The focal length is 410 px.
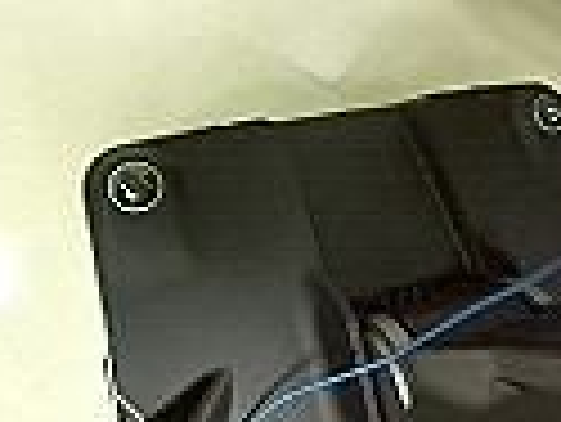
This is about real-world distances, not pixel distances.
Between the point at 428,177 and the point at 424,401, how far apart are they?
29.4 cm

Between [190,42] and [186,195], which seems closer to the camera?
[186,195]

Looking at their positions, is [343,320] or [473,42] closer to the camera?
[343,320]

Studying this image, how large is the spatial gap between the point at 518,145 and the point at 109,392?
56.2 cm

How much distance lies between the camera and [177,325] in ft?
1.32

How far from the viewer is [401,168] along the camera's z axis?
52.3 cm

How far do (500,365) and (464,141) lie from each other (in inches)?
13.40

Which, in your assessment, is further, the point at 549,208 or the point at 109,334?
the point at 549,208

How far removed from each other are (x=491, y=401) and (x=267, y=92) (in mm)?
661

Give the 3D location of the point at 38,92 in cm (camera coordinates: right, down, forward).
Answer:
(-41.5, -20.5, 71.0)

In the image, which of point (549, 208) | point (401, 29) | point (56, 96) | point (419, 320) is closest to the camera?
point (419, 320)

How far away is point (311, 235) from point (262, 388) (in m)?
0.16

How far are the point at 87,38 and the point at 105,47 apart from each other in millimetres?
34

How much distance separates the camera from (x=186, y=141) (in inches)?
17.85

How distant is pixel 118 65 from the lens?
2.442 feet

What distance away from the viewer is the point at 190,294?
0.41 m

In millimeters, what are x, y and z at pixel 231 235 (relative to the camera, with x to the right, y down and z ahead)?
(-51, 26, 424)

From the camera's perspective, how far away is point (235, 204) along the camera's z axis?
1.438 ft

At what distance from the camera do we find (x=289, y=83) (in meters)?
0.81

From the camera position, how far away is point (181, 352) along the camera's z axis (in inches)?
15.69

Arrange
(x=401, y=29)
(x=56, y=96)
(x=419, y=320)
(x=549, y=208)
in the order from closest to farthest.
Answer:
(x=419, y=320)
(x=549, y=208)
(x=56, y=96)
(x=401, y=29)

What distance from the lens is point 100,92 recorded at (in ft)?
2.39

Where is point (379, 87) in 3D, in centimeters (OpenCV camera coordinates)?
(20.7, -25.9, 84.7)
